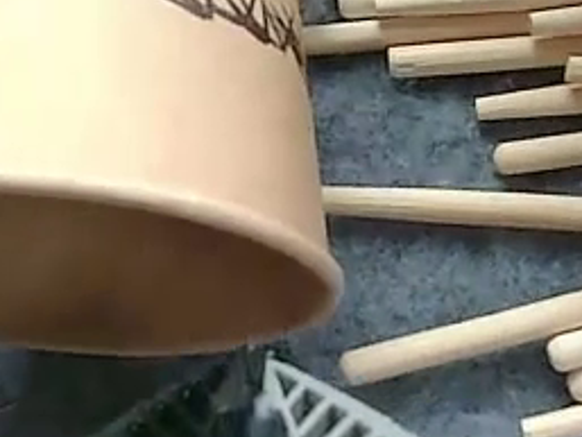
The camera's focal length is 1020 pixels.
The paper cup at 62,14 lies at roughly 11.9 cm from the camera.
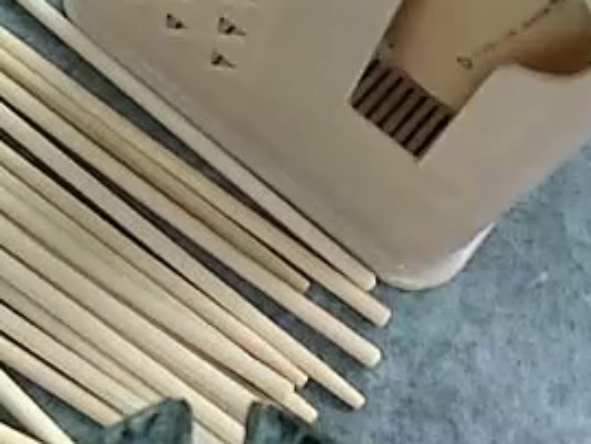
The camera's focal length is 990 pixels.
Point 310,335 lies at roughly 26.8 cm from the camera.
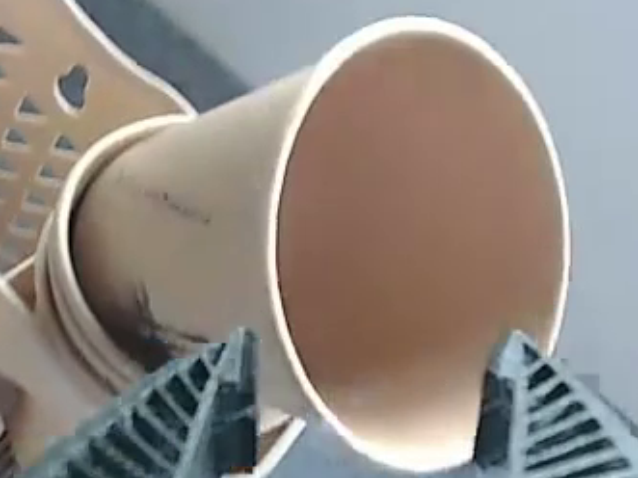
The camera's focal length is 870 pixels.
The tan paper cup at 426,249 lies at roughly 19.8 cm from the camera.
